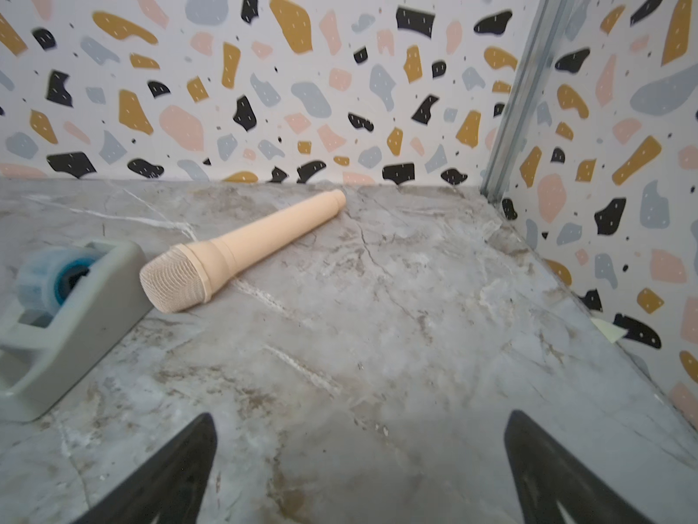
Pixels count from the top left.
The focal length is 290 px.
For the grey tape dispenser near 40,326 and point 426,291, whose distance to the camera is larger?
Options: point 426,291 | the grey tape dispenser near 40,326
point 426,291
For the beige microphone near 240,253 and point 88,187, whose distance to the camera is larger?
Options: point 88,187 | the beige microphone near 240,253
point 88,187
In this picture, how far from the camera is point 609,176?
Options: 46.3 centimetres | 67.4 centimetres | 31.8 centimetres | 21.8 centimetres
31.8 centimetres
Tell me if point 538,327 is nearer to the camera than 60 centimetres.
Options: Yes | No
Yes
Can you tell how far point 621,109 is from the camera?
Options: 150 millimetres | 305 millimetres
305 millimetres
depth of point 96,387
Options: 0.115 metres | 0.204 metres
0.204 metres
